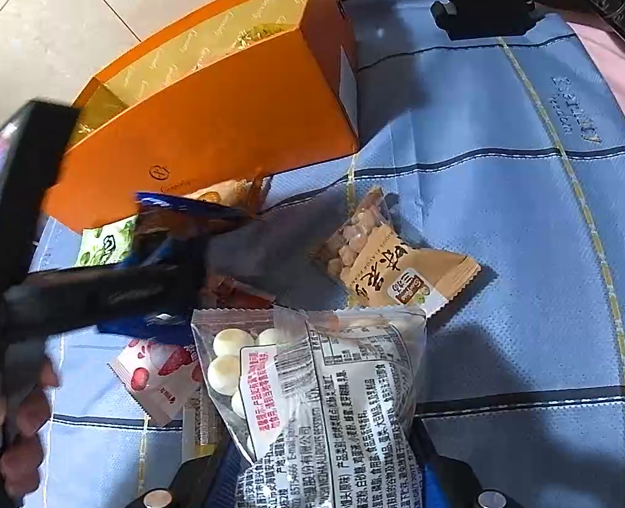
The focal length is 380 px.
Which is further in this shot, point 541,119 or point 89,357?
point 89,357

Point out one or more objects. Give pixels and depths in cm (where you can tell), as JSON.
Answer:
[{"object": "blue checked tablecloth", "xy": [510, 207], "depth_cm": 21.1}, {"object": "packet", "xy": [177, 219]}]

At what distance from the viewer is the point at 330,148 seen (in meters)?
0.282

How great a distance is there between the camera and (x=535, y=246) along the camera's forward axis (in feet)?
0.630

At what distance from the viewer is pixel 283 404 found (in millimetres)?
93

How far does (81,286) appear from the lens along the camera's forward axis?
4.75 inches

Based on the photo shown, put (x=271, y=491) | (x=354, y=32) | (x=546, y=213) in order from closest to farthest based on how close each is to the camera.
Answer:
(x=271, y=491)
(x=546, y=213)
(x=354, y=32)

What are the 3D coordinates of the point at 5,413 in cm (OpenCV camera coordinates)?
(-13.0, 5.7, 10.9)

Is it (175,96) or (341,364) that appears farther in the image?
(175,96)

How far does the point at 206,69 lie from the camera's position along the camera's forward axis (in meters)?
0.219

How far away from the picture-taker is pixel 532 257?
19.0 centimetres

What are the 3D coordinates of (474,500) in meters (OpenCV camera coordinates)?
(0.036, 0.052, 0.065)

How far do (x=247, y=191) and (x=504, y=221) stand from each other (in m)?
0.184

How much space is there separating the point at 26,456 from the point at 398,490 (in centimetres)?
15.7

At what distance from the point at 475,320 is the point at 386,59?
27.8 centimetres

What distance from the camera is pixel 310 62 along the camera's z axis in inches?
8.52

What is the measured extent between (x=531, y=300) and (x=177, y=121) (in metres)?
0.258

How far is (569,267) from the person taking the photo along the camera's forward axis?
0.583ft
